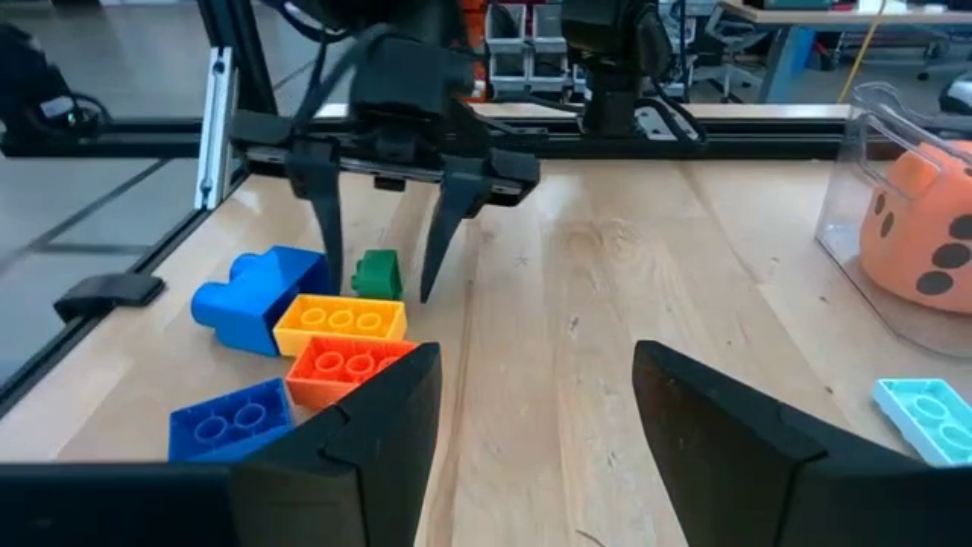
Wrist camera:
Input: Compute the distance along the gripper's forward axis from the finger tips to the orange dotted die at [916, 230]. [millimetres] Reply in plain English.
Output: Along the tool axis, the orange dotted die at [916, 230] sits beyond the tool tip by 178 mm.
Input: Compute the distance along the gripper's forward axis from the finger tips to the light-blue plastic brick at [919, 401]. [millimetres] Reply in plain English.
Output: Along the tool axis, the light-blue plastic brick at [919, 401] sits beyond the tool tip by 102 mm.
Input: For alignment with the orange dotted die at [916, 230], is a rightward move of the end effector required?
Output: Yes.
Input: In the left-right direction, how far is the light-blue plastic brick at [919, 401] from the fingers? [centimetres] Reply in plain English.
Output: The lateral offset of the light-blue plastic brick at [919, 401] from the gripper fingertips is 19.5 cm right.
